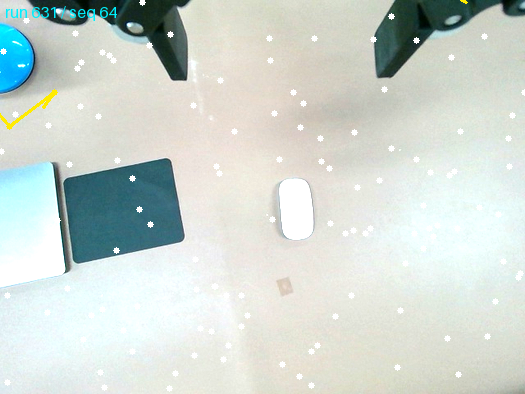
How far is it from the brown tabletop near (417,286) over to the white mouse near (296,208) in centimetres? 26.9 centimetres
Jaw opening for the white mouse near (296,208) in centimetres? Something like 6.1 centimetres.
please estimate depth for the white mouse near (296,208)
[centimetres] Roughly 59.3 centimetres from the viewpoint.
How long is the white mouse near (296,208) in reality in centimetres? 11.4 centimetres or so.
